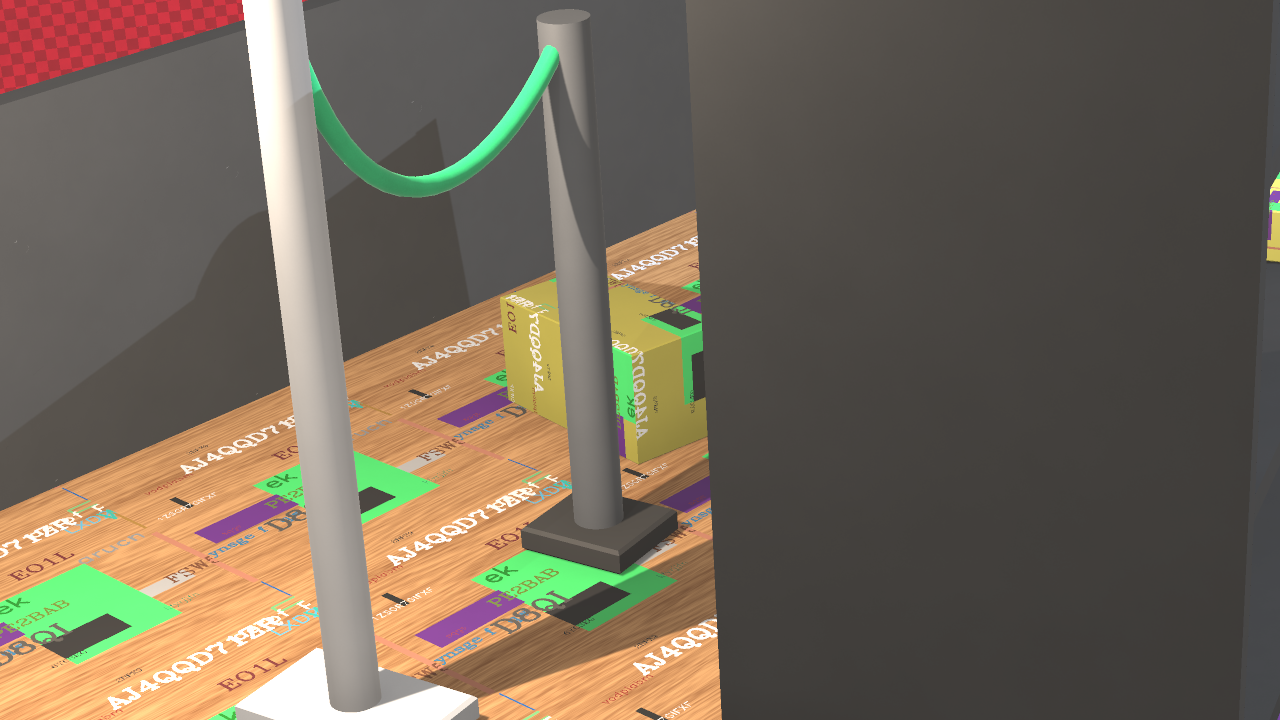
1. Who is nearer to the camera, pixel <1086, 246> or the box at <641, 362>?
Pixel <1086, 246>.
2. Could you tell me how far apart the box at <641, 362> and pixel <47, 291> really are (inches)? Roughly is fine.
15 inches.
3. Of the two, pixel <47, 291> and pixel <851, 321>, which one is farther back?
Pixel <47, 291>.
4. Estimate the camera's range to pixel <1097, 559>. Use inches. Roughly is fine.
43 inches.
